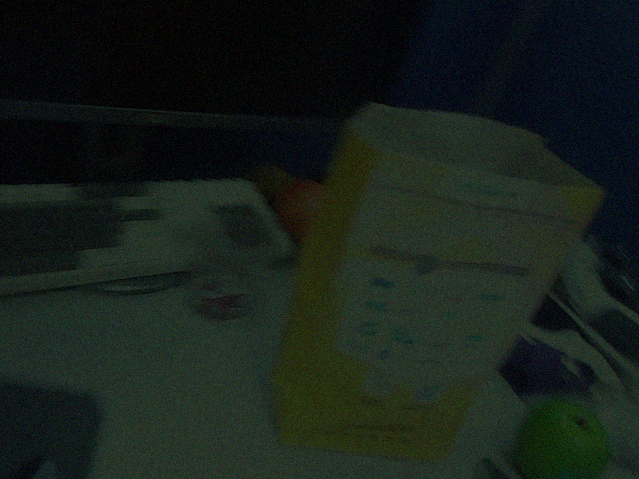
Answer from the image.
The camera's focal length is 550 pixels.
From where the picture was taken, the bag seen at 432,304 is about 37.7 centimeters away.
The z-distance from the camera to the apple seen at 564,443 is 46.9 centimeters.
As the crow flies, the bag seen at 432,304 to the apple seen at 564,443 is 20.5 centimeters.
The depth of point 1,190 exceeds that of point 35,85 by 11.0 centimeters.
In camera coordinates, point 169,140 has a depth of 69.1 centimeters.
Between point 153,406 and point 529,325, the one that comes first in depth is point 153,406.
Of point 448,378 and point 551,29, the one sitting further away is point 551,29.
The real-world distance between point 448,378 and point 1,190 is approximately 47.4 centimeters.
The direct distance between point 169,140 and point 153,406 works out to 35.8 centimeters.
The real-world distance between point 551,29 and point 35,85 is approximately 71.7 centimeters.
